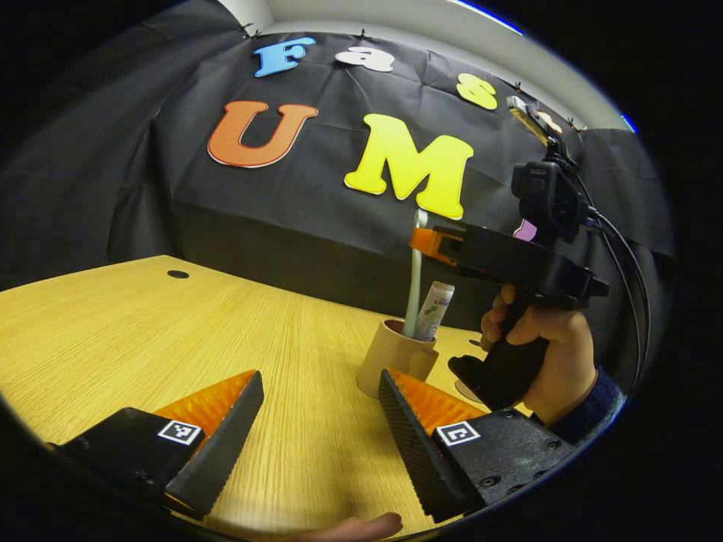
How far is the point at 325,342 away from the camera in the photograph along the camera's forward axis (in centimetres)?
37.1

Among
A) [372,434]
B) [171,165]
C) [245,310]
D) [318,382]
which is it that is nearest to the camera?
[372,434]

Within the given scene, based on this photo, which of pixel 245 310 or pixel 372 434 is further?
pixel 245 310

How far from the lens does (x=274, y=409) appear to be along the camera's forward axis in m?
0.176

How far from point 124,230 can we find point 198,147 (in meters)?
0.361

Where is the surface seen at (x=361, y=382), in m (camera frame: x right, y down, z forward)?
(0.004, 0.150, 0.261)

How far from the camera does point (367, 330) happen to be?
49.7 cm

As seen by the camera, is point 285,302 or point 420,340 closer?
point 420,340

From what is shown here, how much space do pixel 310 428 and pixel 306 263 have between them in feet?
1.565

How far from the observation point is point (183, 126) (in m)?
0.441

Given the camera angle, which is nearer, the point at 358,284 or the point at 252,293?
the point at 252,293

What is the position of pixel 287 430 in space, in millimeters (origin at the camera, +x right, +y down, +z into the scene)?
(-57, 154, 155)

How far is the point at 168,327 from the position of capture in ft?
0.729

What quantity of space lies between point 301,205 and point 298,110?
1.167ft

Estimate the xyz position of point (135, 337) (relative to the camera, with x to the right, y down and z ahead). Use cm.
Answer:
(-24.6, 8.3, 16.9)

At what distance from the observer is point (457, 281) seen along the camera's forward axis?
693 millimetres

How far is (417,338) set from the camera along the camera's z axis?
0.253 metres

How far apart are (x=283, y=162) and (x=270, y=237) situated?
23.3cm

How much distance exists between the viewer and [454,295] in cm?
70.4

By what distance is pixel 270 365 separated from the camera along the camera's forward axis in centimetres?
24.7

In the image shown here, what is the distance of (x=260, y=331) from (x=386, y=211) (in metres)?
0.459

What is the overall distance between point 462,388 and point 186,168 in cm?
84.5

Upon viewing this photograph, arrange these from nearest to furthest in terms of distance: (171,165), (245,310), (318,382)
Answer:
(318,382), (245,310), (171,165)
